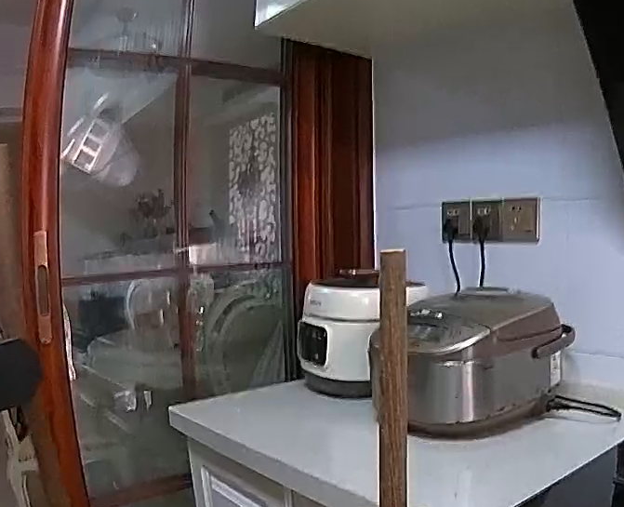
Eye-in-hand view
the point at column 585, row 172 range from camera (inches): 40
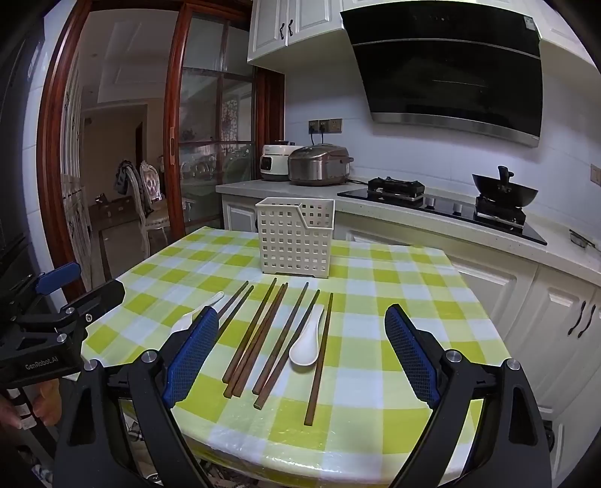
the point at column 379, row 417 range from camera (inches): 7
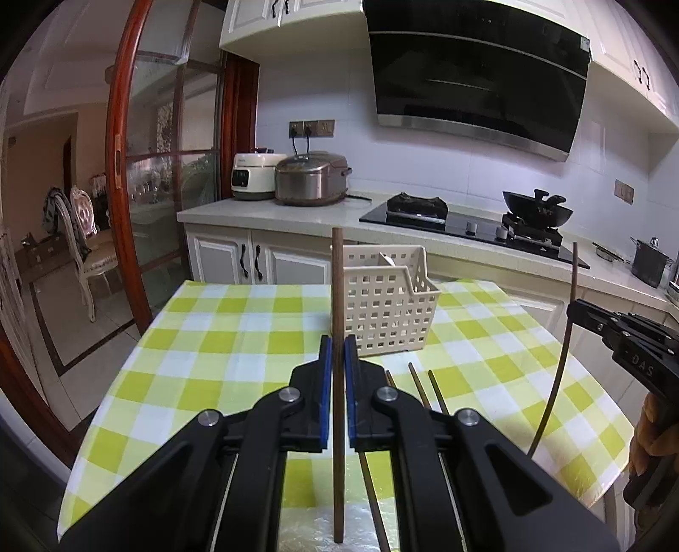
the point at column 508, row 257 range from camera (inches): 23
